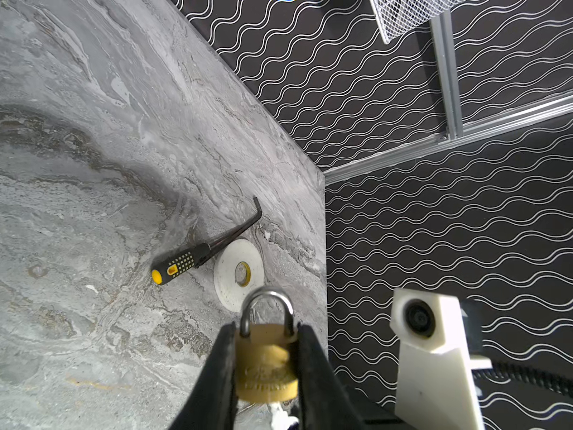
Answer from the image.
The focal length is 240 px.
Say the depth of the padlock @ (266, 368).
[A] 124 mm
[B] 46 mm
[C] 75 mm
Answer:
C
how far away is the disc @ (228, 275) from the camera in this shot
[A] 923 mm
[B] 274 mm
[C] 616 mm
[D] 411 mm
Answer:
D
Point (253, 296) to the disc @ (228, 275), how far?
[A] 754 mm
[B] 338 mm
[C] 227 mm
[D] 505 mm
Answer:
B
